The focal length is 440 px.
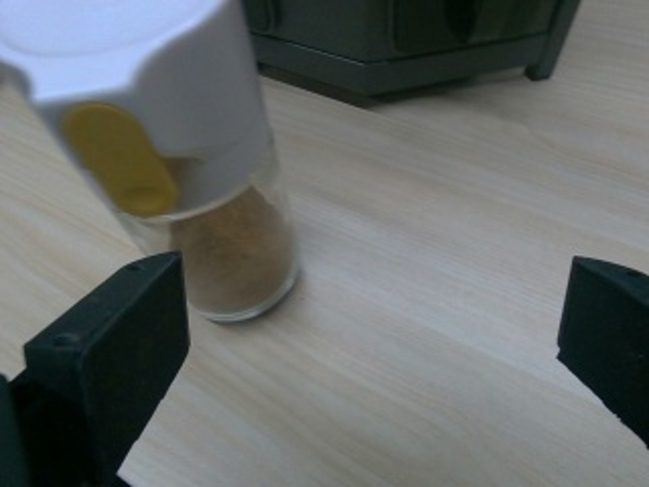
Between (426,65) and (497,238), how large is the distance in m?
0.12

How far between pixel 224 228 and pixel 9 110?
0.27 m

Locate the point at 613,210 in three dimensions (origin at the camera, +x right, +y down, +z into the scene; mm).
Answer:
(145, -17, 218)

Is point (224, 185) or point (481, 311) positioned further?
point (481, 311)

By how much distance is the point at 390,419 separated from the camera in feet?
0.57

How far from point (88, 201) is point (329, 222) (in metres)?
0.14

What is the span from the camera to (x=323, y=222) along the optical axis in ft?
0.77

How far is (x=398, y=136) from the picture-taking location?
26.5 cm

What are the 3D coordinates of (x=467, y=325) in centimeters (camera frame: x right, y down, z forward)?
(6.3, 3.6, 19.3)

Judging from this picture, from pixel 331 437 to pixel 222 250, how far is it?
0.08 metres

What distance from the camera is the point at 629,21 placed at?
0.32 metres

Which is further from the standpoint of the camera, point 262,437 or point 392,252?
point 392,252

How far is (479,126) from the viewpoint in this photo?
264 millimetres

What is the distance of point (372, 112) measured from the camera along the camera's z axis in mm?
282

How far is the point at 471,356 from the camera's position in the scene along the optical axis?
7.29 inches

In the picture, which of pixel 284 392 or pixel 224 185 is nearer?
pixel 224 185

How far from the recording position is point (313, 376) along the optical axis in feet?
0.61

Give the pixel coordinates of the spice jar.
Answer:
[177,161]
